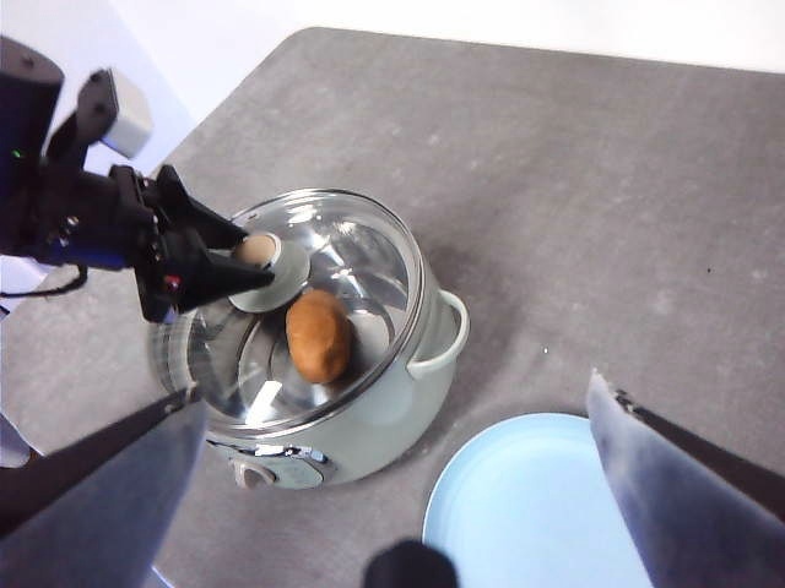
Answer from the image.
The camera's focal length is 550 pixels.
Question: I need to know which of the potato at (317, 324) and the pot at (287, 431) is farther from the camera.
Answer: the potato

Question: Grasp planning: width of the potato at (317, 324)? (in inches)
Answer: 2.2 in

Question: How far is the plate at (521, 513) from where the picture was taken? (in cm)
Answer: 44.4 cm

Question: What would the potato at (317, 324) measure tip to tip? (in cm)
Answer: 8.3 cm

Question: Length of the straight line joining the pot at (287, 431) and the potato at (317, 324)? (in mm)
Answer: 110 mm

